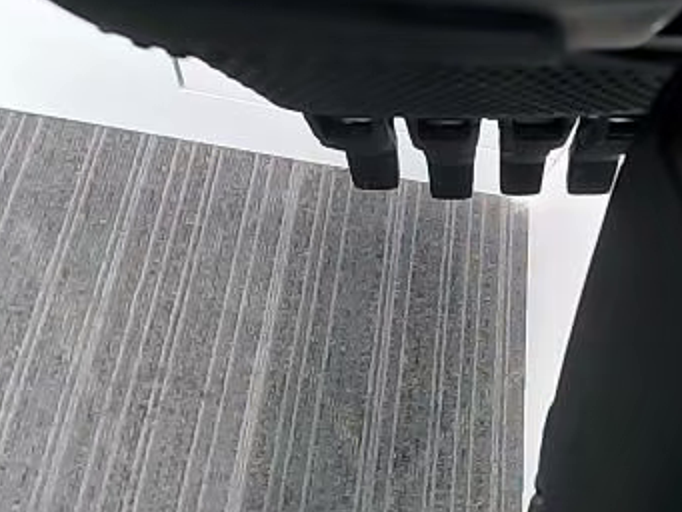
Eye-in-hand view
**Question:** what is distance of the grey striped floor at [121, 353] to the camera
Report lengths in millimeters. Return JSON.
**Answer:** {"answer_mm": 657}

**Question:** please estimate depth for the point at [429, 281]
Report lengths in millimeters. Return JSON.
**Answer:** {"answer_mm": 696}

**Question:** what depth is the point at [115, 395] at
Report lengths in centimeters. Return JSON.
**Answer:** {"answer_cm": 64.2}

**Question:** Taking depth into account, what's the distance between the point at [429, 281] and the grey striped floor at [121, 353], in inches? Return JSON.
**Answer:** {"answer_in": 12.6}

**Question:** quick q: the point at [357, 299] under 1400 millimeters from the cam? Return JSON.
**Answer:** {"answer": true}

